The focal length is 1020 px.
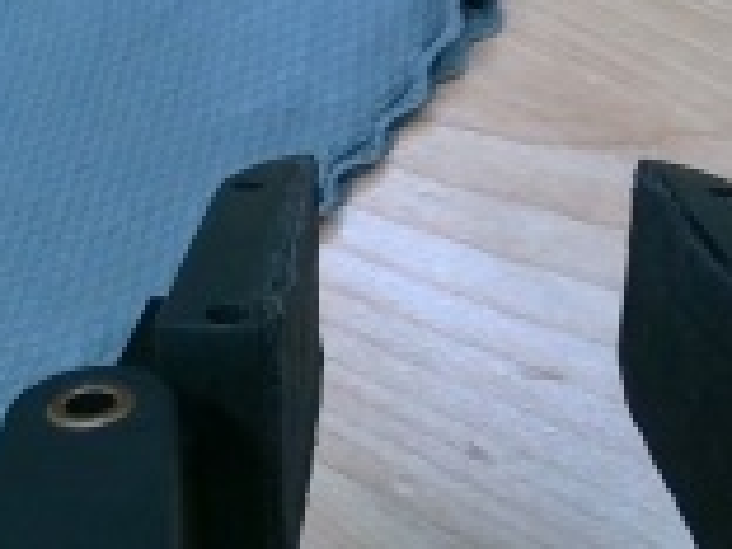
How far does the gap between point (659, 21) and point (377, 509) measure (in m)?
0.106

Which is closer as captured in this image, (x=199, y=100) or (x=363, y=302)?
(x=363, y=302)

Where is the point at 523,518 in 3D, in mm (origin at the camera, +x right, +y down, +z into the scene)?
(22, 33, 141)

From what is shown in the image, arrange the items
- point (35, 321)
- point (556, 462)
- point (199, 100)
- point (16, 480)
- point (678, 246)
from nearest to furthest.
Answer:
1. point (16, 480)
2. point (678, 246)
3. point (556, 462)
4. point (35, 321)
5. point (199, 100)

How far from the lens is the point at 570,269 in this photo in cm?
16.1

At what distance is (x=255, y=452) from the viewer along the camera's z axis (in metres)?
0.073

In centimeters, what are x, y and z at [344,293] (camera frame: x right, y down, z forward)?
(-0.3, 0.3, 16.3)

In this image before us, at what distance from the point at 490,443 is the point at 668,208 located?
6.3 cm

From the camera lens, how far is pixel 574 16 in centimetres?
19.0

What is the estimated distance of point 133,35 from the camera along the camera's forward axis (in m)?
0.199

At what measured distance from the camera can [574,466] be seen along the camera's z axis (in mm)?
144

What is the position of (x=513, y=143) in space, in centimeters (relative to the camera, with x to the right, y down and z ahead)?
(2.6, -2.3, 17.5)

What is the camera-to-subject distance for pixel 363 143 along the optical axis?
17.6 centimetres

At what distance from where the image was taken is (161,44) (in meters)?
0.197

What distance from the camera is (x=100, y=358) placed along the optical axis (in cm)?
16.0

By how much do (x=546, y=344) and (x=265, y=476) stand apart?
0.088 m

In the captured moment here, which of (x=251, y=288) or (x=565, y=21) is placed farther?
(x=565, y=21)

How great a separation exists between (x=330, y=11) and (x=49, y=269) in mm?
71

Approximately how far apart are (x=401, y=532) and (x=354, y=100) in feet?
0.255

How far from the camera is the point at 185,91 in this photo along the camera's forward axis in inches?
7.46

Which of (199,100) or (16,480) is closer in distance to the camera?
(16,480)

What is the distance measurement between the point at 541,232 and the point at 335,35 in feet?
0.187

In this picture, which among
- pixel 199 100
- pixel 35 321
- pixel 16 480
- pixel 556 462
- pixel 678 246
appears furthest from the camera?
pixel 199 100
